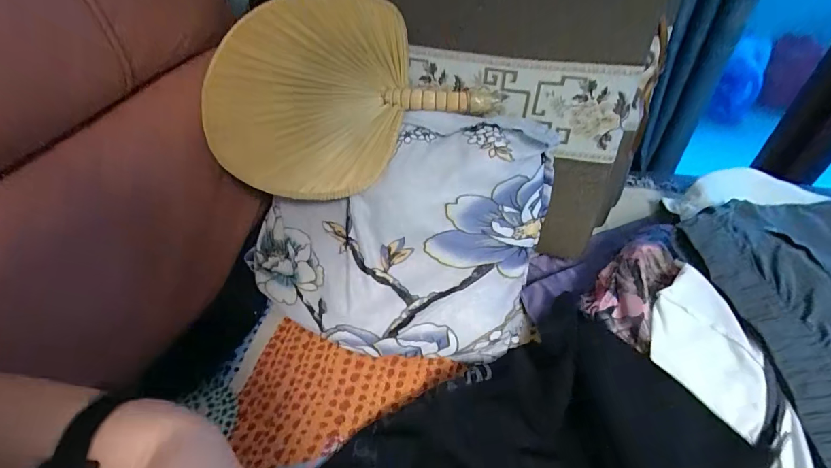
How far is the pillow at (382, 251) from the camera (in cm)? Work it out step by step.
Opposite edges: (250, 249), (534, 247)
Actual span ~ 37.6 cm
Span in pixels = sqrt((534 - 250)**2 + (249 - 247)**2) = 284 px
Focal length ~ 400 px
Distance from the camera = focal length * actual span / span in pixels = 400 * 37.6 / 284 = 53.0 cm
